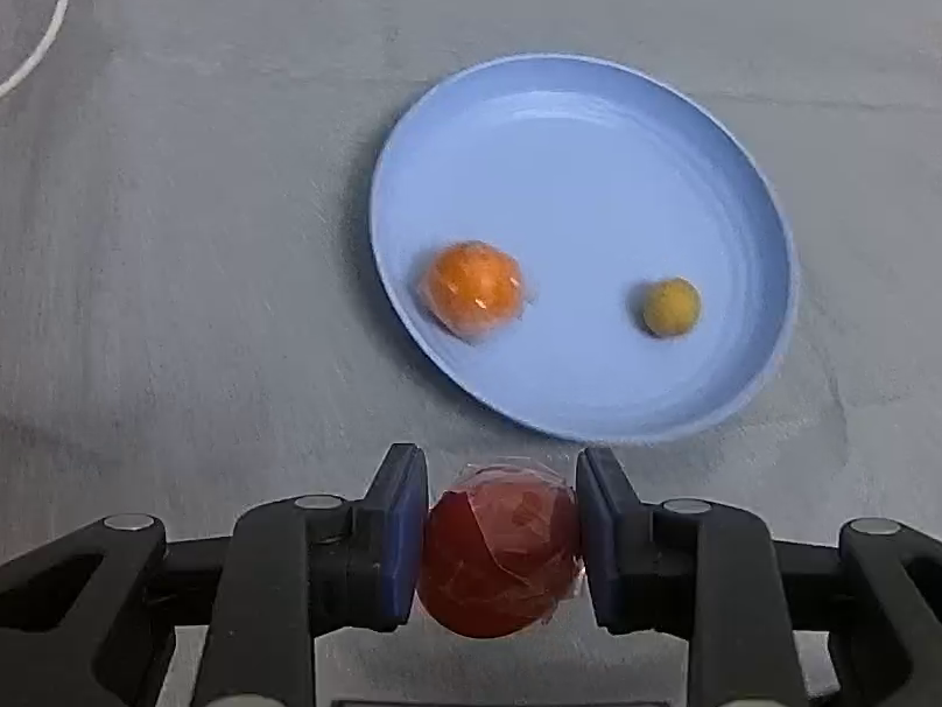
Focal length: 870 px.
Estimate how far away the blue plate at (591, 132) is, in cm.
39.2
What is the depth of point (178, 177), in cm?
36.9
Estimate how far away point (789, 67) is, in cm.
50.0
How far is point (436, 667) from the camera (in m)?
0.304
